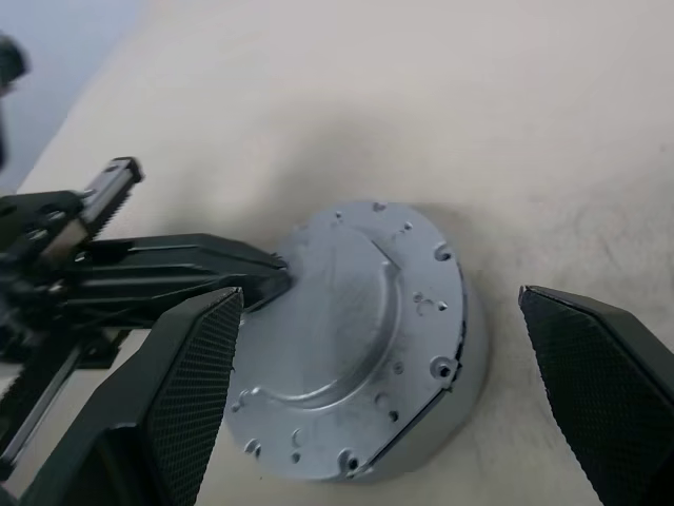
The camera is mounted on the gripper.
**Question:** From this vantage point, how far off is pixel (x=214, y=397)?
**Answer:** 80 mm

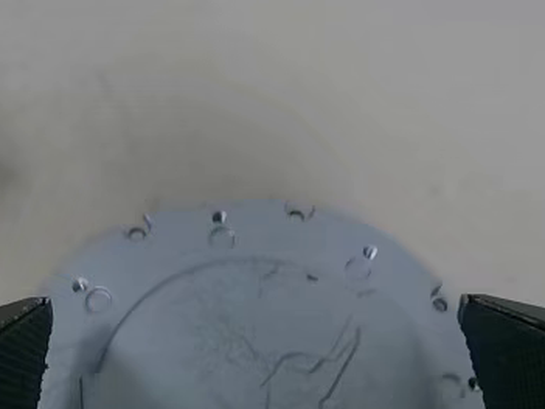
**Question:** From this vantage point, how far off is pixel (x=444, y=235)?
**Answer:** 154 mm

